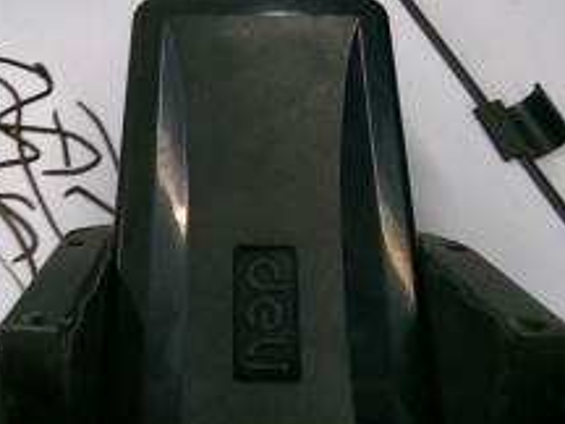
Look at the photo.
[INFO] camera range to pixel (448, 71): 16.1 cm.
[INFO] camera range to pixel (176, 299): 7.6 cm.
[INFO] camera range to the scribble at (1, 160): 13.5 cm.
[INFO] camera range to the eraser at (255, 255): 7.9 cm.
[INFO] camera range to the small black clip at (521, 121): 15.9 cm.
